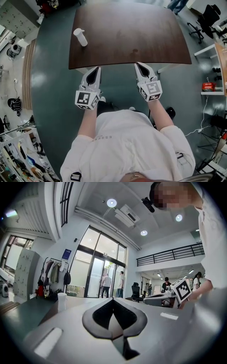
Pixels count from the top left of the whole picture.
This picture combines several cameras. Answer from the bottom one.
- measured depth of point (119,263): 12.4 feet.
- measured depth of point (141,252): 14.8 feet.
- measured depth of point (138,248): 15.4 feet.
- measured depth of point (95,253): 9.1 feet.
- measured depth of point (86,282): 8.0 feet.
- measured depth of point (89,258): 8.7 feet.
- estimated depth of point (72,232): 6.0 feet.
